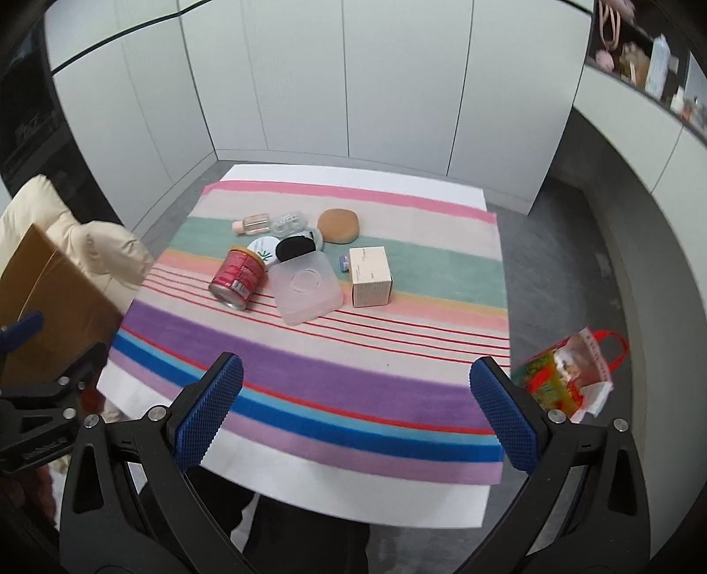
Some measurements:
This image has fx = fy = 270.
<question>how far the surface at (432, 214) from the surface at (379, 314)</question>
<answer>Approximately 20.6 centimeters.</answer>
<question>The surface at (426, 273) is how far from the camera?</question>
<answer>The depth is 36.1 centimeters.</answer>
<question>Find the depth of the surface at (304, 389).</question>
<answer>Close to 27.4 centimeters.</answer>
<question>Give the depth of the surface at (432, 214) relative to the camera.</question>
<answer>Maybe 42.9 centimeters.</answer>
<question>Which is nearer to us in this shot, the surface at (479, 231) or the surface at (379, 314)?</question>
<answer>The surface at (379, 314) sits closer.</answer>
